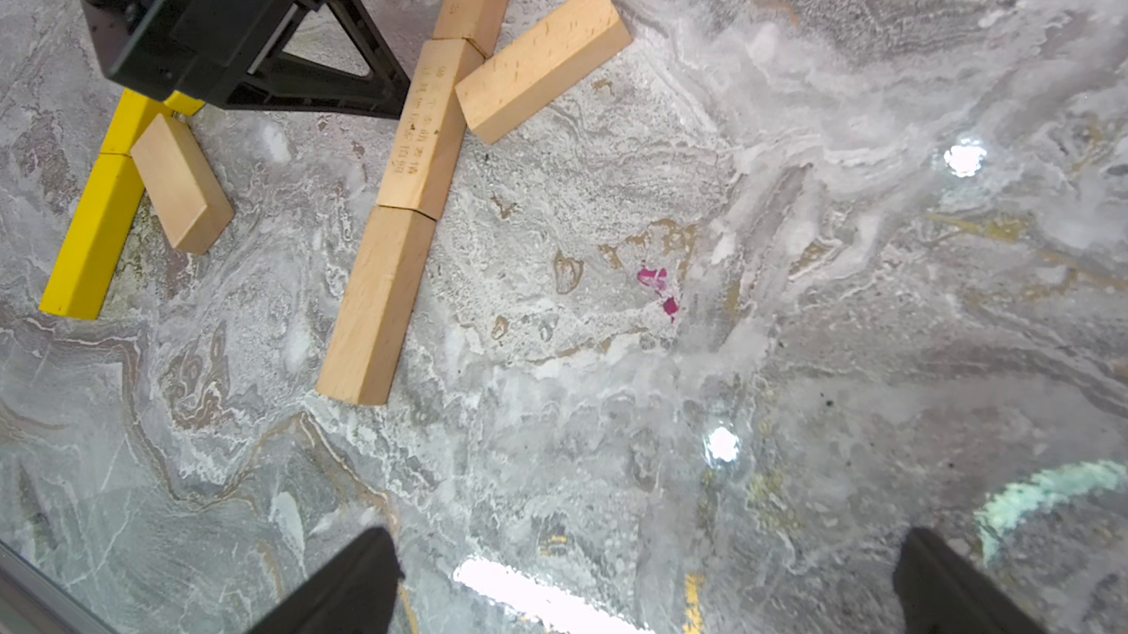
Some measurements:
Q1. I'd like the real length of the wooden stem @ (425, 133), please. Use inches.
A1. 2.9 inches

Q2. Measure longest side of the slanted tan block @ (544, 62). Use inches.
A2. 3.0 inches

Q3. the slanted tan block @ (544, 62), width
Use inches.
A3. 1.1 inches

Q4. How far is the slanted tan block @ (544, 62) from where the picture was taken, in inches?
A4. 8.3 inches

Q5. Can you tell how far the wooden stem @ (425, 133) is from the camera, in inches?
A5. 8.8 inches

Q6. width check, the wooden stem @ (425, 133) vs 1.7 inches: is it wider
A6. No

